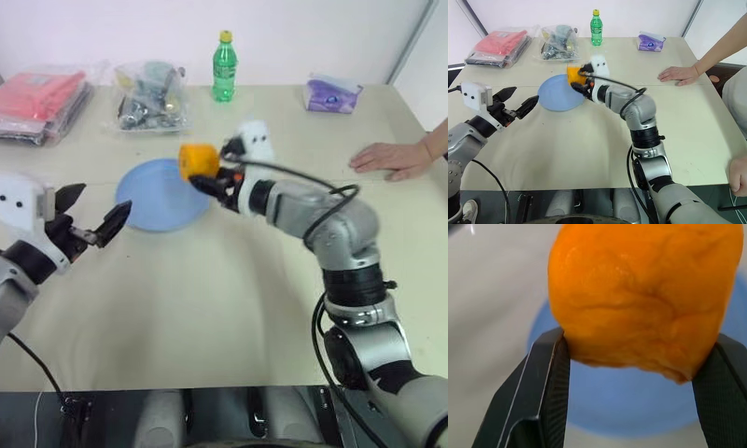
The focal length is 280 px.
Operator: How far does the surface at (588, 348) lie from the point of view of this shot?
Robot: around 3.2 inches
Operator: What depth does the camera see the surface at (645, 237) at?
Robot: around 2.7 inches
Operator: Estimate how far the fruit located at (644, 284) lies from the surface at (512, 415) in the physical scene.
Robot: around 1.7 inches
